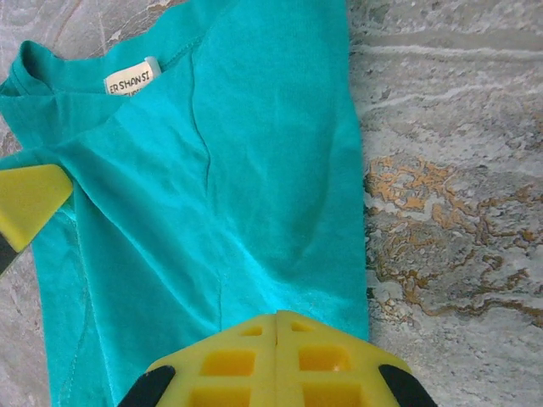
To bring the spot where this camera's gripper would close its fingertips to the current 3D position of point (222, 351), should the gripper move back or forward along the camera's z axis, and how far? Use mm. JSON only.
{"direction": "back", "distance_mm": 22}

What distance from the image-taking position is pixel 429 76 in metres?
0.089

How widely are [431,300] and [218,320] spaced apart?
80 millimetres

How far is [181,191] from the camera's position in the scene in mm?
134

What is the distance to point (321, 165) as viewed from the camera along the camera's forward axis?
0.326 feet

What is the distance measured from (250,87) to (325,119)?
26 millimetres

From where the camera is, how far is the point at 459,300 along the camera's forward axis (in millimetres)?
92

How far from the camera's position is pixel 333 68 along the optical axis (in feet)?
0.317

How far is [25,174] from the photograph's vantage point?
143 mm

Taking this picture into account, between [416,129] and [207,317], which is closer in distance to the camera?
[416,129]

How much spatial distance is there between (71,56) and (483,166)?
0.706ft

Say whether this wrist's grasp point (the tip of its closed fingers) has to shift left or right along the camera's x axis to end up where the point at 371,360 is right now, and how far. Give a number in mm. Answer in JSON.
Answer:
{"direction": "right", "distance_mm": 18}

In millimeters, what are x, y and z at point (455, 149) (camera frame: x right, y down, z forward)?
(49, -15, 88)

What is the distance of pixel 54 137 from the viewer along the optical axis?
19.6cm

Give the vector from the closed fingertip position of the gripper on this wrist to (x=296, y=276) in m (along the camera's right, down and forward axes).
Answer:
(0.006, -0.013, 0.009)

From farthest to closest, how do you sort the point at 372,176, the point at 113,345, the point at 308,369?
the point at 113,345, the point at 372,176, the point at 308,369

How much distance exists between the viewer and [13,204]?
0.136 metres

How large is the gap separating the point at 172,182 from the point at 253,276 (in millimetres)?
52

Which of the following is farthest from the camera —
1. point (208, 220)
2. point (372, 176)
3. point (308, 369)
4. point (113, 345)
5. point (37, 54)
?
point (37, 54)

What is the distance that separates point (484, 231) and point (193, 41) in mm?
121

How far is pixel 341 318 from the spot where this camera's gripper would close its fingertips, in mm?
22

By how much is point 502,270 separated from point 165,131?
0.123 meters

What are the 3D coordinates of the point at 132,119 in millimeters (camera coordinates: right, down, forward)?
(-61, -37, 145)

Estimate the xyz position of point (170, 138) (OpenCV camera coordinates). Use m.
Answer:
(-0.041, -0.026, 0.133)

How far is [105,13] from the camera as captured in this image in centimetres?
16.8

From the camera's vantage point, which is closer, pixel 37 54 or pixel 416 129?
pixel 416 129

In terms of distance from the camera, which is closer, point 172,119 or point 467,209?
point 467,209
